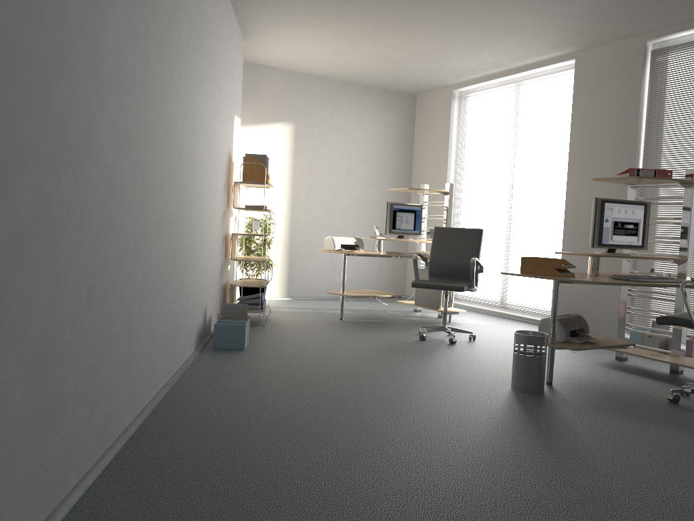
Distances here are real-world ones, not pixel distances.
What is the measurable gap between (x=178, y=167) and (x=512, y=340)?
358 cm

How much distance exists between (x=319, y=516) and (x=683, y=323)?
271 centimetres

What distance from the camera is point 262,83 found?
7.63 meters

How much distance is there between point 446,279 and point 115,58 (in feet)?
13.3

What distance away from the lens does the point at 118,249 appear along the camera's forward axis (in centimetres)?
250

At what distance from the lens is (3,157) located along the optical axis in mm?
1525

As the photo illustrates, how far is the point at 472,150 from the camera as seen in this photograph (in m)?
7.90

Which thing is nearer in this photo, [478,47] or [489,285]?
[478,47]

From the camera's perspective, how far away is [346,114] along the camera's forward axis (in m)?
8.28

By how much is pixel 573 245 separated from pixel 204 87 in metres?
4.20

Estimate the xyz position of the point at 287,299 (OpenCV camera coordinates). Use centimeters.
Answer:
(-80, 52, 799)

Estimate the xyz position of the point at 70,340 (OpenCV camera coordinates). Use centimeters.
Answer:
(-93, 27, 202)

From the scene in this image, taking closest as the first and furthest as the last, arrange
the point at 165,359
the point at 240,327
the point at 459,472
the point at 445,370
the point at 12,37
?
the point at 12,37, the point at 459,472, the point at 165,359, the point at 445,370, the point at 240,327

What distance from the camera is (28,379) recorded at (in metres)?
1.73

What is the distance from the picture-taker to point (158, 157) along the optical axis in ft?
10.1

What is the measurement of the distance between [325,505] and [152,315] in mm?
1487

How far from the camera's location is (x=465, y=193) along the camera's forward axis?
8189mm

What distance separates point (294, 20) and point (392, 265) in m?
4.00

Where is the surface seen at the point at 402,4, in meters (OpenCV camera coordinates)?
(0.49, -2.27, 5.34)

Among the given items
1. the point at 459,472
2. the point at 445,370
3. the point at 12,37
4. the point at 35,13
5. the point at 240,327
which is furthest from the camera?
the point at 240,327

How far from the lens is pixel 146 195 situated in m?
2.91

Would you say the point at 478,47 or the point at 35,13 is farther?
the point at 478,47
